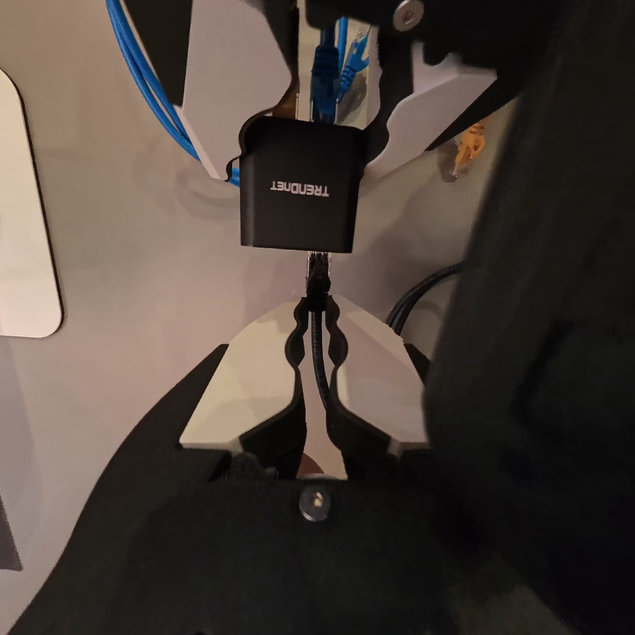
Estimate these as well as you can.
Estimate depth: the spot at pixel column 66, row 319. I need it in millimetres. 259 mm
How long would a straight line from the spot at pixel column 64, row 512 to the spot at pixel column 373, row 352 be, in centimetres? 45.6 cm
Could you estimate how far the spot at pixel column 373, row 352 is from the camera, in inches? 3.5 in
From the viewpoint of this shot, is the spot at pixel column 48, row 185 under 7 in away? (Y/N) N
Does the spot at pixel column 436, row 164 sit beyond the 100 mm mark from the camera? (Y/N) Y
